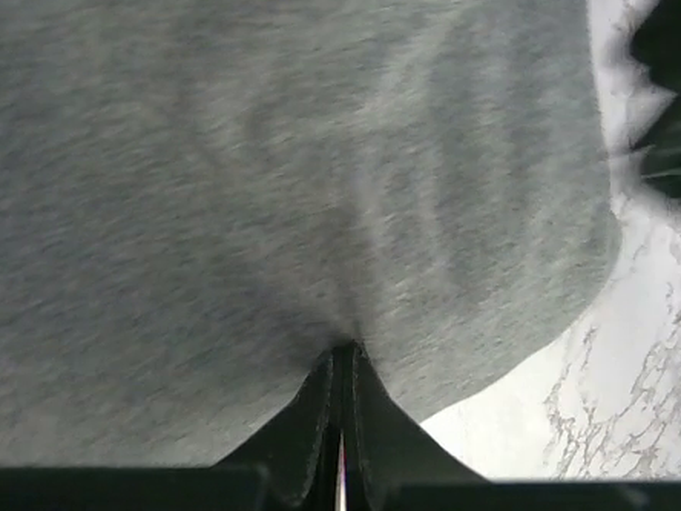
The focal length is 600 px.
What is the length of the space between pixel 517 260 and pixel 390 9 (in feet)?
0.299

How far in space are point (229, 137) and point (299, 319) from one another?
5.0 centimetres

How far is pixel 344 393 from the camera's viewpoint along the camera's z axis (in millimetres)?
111

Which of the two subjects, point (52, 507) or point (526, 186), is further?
point (526, 186)

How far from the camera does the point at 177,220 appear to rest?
14.0cm

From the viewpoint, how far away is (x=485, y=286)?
19.3 cm

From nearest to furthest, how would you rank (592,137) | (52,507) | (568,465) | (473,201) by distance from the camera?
(52,507), (473,201), (592,137), (568,465)

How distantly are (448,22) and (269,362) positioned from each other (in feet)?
0.335

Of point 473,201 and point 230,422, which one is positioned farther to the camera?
point 473,201

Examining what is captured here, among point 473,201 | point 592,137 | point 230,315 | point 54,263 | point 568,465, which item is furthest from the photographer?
point 568,465

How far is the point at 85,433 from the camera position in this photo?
0.455ft

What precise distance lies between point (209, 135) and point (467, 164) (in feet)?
0.262

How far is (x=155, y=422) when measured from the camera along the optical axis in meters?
0.145

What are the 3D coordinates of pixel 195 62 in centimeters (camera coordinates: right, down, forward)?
(-3.1, -4.1, 13.1)

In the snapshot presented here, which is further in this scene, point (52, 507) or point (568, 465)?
point (568, 465)

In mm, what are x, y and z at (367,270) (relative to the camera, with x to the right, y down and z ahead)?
(7, 4, 167)

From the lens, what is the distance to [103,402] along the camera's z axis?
13.9 centimetres

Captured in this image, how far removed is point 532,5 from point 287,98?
0.304ft

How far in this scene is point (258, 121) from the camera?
14.2cm

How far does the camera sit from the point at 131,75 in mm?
126

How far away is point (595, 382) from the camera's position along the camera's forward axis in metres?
0.323

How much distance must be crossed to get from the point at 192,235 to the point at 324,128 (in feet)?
0.137

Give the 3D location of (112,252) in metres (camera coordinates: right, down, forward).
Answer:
(-0.051, -0.001, 0.134)
